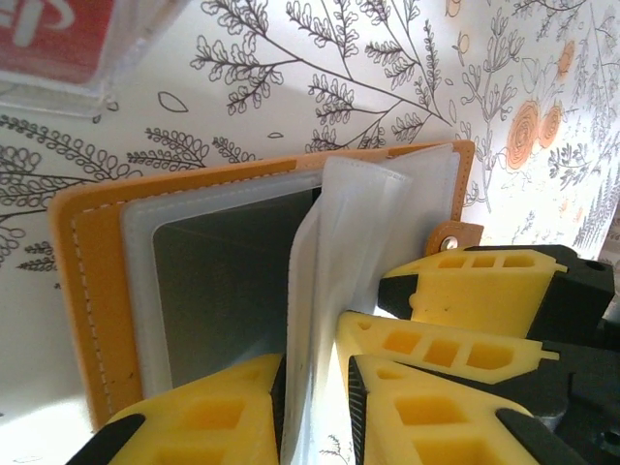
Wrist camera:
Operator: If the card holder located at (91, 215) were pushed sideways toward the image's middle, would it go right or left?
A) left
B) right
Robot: B) right
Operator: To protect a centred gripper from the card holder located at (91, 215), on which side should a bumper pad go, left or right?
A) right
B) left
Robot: B) left
